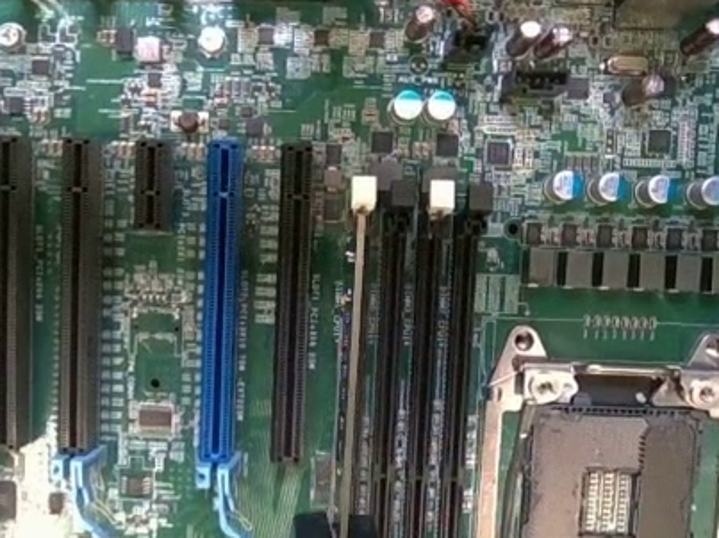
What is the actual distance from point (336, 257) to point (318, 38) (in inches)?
2.46

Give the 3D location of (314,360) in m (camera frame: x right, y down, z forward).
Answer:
(-0.013, 0.027, 0.203)

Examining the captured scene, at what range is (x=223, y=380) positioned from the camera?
0.192m

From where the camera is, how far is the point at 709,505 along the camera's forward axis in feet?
0.702

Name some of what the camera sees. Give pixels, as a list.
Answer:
- ram (347, 476)

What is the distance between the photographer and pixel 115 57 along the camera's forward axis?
0.654 feet

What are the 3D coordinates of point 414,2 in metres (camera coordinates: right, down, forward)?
(0.015, -0.075, 0.207)

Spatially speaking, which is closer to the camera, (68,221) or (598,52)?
(68,221)

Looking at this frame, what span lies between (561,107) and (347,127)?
6.1 cm

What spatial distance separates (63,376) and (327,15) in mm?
127

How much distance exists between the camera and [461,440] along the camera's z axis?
0.672ft

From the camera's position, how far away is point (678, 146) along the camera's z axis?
21.3 centimetres

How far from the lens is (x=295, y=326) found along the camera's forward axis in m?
0.198

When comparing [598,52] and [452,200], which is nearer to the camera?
[452,200]

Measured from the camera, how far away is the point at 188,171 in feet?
0.660

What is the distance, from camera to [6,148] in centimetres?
18.7

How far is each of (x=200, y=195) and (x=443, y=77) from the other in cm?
7.7
